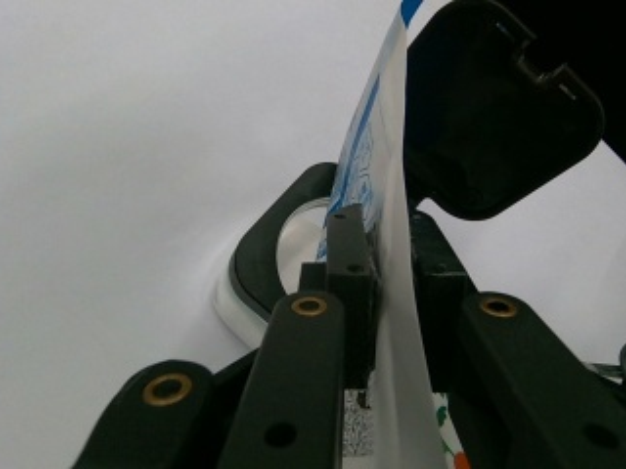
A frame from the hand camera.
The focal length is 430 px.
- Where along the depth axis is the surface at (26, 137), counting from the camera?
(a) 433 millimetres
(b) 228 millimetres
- (b)
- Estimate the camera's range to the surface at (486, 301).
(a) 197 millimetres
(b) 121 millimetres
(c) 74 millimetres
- (c)
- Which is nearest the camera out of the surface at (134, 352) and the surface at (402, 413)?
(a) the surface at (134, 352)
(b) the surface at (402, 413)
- (b)
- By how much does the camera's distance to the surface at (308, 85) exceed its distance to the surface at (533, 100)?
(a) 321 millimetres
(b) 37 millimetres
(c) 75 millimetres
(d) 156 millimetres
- (d)
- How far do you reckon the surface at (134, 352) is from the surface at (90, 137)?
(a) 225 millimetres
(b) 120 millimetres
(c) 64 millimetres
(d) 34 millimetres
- (b)
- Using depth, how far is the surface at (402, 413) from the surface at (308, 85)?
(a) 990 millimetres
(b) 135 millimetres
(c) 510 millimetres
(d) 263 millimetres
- (d)
